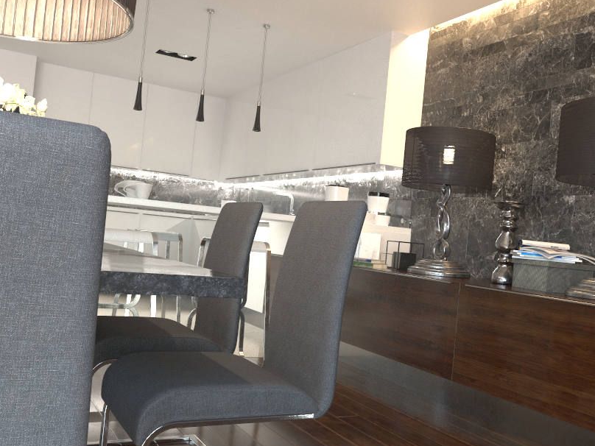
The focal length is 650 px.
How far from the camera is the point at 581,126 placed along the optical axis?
2.94 metres

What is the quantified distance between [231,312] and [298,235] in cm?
51

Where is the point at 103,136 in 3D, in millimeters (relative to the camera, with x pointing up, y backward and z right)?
(107, -824, -240)

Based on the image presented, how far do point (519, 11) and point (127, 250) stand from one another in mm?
3314

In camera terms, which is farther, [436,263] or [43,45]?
[43,45]

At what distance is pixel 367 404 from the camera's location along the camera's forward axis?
11.2 ft

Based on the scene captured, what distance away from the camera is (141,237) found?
373 centimetres

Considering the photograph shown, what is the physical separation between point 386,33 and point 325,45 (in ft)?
2.24

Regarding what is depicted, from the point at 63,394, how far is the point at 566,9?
12.8 ft

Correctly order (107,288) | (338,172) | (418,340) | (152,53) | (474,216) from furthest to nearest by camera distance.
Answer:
1. (152,53)
2. (338,172)
3. (474,216)
4. (418,340)
5. (107,288)

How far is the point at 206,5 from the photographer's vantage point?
192 inches

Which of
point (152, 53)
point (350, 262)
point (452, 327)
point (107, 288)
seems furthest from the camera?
point (152, 53)

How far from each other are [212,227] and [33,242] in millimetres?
6380

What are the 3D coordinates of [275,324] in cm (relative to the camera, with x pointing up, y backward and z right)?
(-31, -195, -7)

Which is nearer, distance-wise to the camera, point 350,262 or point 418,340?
point 350,262

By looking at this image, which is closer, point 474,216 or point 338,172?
point 474,216

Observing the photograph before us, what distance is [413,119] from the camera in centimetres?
506

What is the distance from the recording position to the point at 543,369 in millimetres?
2898

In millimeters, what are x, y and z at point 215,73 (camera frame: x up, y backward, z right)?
(1586, -6977, -866)

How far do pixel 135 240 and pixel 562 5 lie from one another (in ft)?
9.59

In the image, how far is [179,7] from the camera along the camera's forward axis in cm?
499

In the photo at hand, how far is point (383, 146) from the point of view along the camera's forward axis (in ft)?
16.2

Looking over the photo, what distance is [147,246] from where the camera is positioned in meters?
7.60
